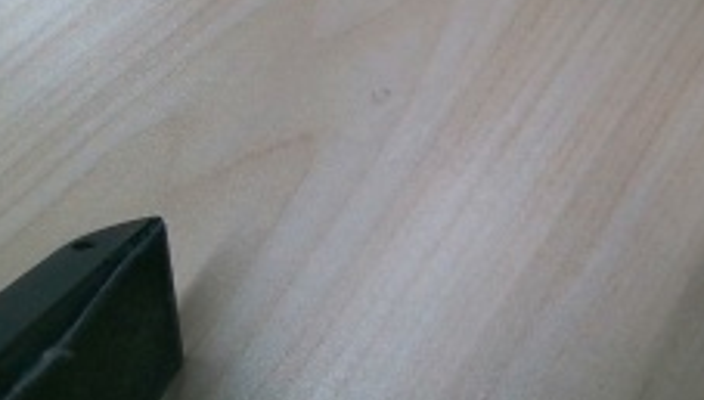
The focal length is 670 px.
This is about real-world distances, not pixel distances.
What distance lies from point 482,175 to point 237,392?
5.1 centimetres

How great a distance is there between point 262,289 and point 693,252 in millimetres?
67

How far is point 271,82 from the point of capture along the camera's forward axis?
4.81 inches

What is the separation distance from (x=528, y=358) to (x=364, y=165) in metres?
0.041

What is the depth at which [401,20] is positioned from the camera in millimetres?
126

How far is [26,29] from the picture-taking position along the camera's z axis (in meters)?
0.133

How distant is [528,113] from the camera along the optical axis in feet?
0.376

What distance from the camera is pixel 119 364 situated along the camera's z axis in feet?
0.251

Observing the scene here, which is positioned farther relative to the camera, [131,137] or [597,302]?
[131,137]

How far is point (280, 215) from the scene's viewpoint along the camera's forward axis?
0.110 meters

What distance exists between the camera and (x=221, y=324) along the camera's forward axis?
0.336ft

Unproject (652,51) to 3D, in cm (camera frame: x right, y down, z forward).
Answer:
(5.6, -2.8, 11.9)

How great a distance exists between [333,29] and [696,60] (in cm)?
6.7

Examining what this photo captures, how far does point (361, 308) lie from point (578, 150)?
4.5cm

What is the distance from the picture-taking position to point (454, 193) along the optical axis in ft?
0.357

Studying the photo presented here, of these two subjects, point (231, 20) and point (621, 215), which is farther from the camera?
point (231, 20)

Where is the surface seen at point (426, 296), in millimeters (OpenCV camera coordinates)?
(12, 15, 101)

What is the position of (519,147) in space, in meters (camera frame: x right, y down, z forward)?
(0.029, -0.009, 0.112)

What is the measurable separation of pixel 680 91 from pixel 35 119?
114mm

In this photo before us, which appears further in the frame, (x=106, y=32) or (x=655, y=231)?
(x=106, y=32)

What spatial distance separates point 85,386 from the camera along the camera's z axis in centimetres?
7.0
